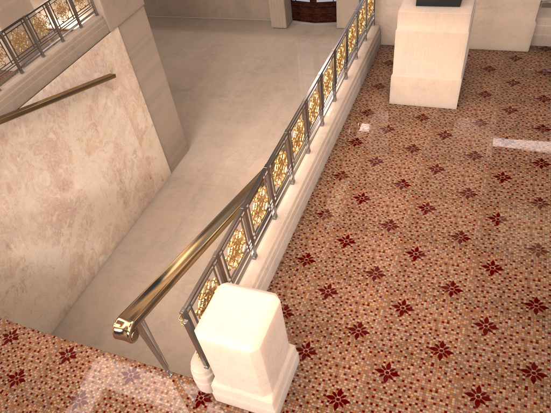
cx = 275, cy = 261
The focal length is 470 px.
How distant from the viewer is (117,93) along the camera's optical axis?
7800 mm

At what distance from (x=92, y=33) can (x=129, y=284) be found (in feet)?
12.8

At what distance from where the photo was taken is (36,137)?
255 inches

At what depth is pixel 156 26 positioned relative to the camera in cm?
1474

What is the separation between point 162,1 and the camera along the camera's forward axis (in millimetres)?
14840

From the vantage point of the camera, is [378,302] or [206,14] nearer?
[378,302]

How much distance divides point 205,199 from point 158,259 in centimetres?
160

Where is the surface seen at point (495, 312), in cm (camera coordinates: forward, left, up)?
(334, -155, -37)

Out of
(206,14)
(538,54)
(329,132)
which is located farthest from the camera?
(206,14)

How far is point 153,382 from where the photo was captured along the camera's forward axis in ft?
10.9

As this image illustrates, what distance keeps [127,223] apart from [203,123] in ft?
11.2

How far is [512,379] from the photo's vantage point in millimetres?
3014

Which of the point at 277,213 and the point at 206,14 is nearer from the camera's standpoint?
the point at 277,213

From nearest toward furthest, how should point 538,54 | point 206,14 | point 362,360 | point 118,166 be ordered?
point 362,360 < point 538,54 < point 118,166 < point 206,14

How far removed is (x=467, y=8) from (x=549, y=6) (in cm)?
930

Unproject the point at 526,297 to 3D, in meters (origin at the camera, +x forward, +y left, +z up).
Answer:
(3.39, -1.80, -0.26)

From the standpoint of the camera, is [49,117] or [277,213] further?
[49,117]

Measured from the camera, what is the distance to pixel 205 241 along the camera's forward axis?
3361 millimetres

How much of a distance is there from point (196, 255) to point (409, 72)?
3.15 metres

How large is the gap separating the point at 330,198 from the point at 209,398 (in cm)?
210

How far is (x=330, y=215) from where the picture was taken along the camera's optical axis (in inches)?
164

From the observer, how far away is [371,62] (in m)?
5.73

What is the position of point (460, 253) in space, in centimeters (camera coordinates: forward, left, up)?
(372, -145, 6)
